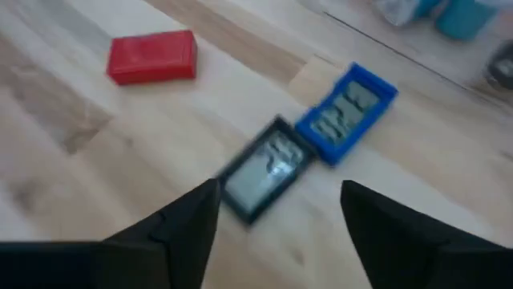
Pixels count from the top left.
Input: If I wanted my jaws lined up with the black-framed digital clock located at (262, 171), how far would I slide sideways?
Output: 0.8 cm left
Input: If we only count the gripper's forward direction, how far is the black-framed digital clock located at (262, 171) from the fingertips?
Output: roughly 4.7 cm
Input: What's the left/right, up/down, in/out move that gets the jaws onto the red block?
Output: 8.8 cm left, 5.0 cm up and 10.8 cm forward
